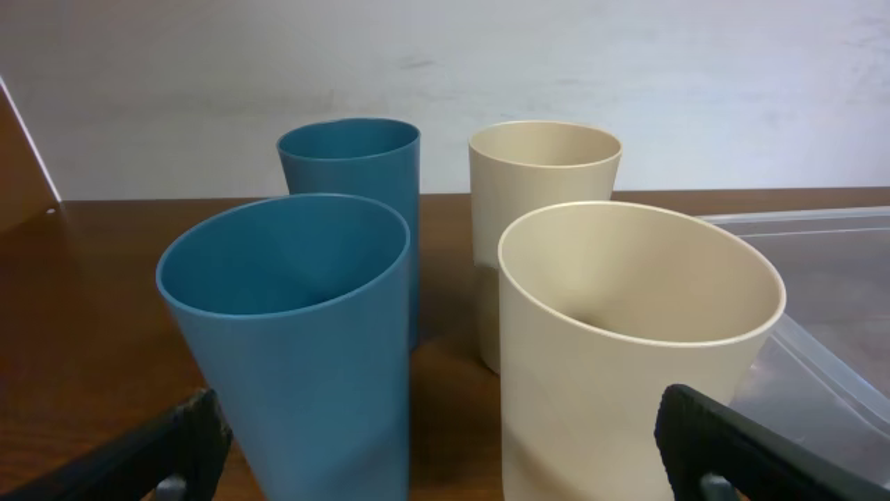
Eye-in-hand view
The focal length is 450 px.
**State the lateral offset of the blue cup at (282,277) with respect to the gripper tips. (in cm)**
7.5 cm to the left

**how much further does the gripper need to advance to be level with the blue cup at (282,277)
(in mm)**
111 mm

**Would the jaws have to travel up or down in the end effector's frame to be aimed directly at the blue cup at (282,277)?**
down

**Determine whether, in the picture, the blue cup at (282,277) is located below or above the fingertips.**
above

